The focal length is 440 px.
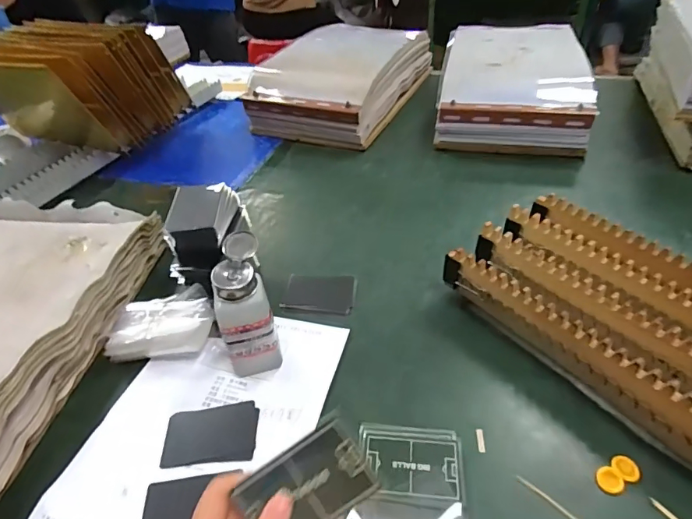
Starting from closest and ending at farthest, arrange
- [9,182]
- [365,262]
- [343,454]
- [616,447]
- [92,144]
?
[343,454]
[616,447]
[365,262]
[9,182]
[92,144]

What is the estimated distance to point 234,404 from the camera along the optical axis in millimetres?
456

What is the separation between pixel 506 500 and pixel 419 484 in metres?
0.07

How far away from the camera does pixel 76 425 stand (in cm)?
44.6

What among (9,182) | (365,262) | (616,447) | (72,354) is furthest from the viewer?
(9,182)

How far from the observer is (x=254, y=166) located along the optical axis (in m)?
0.85

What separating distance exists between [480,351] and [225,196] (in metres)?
0.35

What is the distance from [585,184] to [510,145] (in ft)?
0.46

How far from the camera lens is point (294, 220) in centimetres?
69.5

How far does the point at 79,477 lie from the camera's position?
40.6 centimetres

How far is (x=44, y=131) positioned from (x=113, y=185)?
24.2 centimetres

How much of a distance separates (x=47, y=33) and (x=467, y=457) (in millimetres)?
955

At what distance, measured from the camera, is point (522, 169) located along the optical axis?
0.77 meters

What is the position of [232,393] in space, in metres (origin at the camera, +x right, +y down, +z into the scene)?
(-0.119, 0.141, 0.466)

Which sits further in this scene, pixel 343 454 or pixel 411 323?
pixel 411 323

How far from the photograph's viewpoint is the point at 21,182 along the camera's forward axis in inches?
30.23

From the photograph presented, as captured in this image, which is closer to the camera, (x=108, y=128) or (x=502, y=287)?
(x=502, y=287)

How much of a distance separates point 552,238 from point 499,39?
2.025 ft

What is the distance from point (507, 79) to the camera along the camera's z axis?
81.1 centimetres

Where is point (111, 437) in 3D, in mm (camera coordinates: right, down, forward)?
(-229, 174, 434)

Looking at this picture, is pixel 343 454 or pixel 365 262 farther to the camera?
pixel 365 262

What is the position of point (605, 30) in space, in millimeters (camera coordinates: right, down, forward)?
(1314, -1157, 2249)

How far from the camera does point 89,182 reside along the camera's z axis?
0.81 meters
